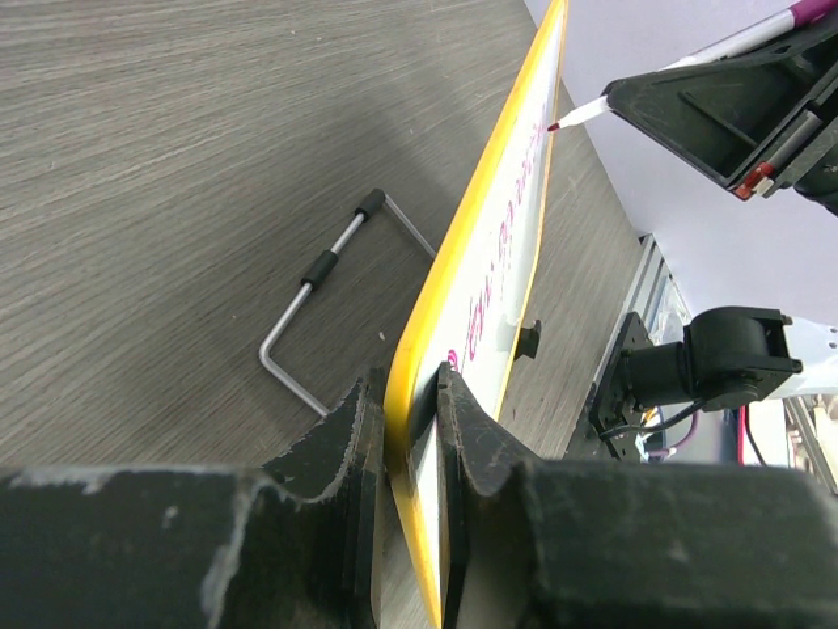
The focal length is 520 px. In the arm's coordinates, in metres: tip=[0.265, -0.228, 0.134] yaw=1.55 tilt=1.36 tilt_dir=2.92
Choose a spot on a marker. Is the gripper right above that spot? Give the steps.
Marker: pixel (773, 32)
Going straight down, the gripper lands at: (224, 435)
Error right in the image ≈ 0.150 m
Error up in the image ≈ 0.184 m
Image right, in the arm's axes = (cos(yaw), sin(yaw)) = (cos(1.55), sin(1.55)) = (0.021, 1.000)
Image up, in the arm's axes = (-sin(yaw), cos(yaw)) = (-1.000, 0.021)
Move = error right × image right + error up × image up = 0.150 × (0.021, 1.000) + 0.184 × (-1.000, 0.021) = (-0.181, 0.154) m
Goal = tip + move = (0.265, -0.228) + (-0.181, 0.154) = (0.084, -0.074) m
Length of the move = √((-0.181)² + 0.154²) = 0.238 m
Lined up (within 0.02 m)? 0.238 ≥ 0.02, so no
